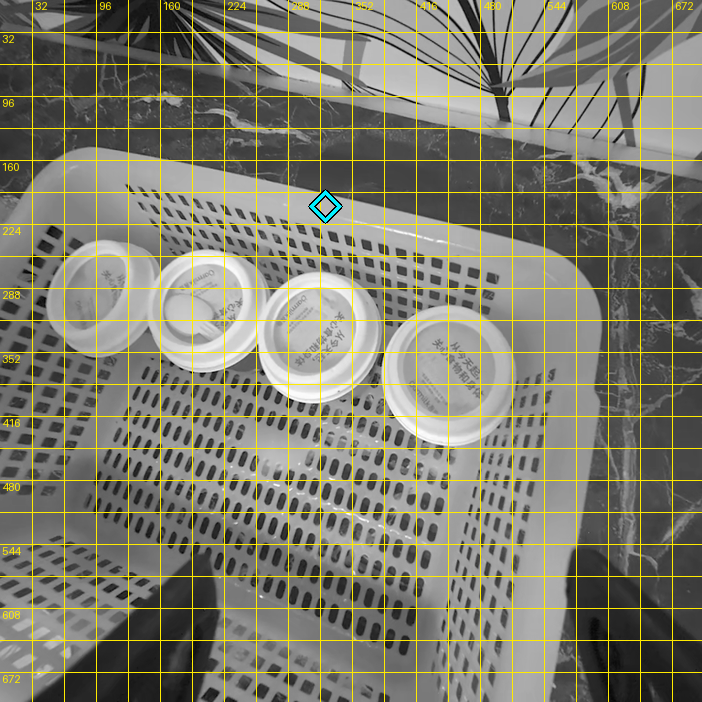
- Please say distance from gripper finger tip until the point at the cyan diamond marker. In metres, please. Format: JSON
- {"answer_m": 0.176}
